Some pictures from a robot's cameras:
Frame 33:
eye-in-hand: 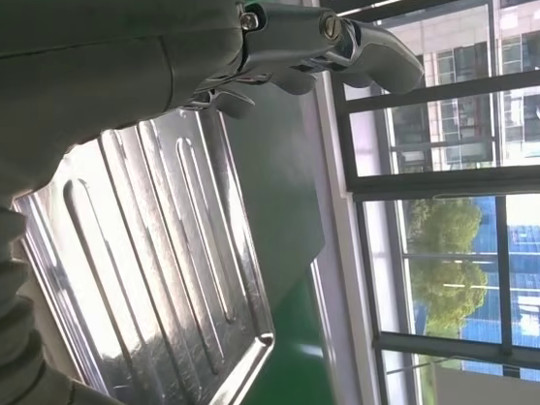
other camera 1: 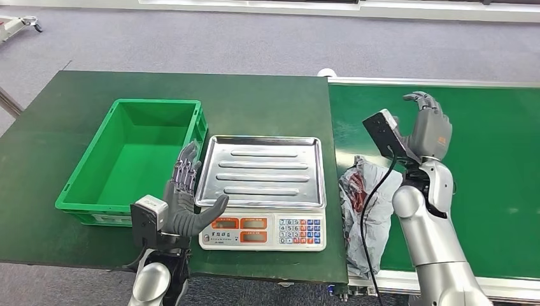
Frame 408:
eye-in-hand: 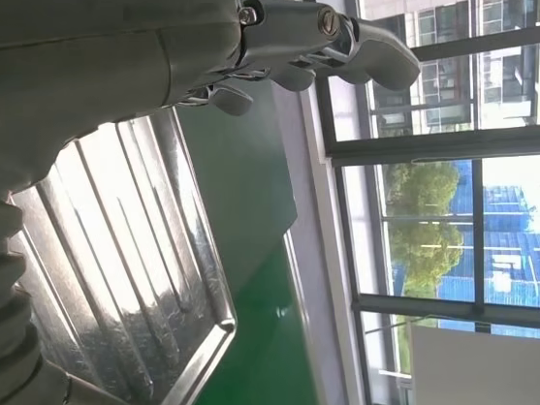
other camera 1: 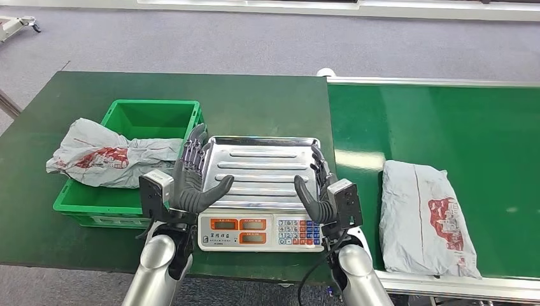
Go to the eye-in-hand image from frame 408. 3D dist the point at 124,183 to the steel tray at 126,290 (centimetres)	8.0
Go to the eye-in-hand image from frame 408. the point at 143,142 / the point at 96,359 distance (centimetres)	15.9
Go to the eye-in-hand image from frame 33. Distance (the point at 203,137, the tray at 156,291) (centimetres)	13.5
